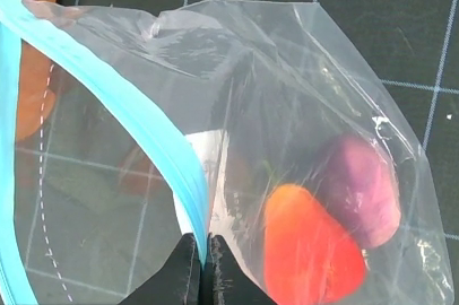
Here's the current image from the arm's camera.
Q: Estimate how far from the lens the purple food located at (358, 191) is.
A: The purple food located at (358, 191) is at a depth of 34.5 centimetres.
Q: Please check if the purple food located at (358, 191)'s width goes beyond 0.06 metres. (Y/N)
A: Y
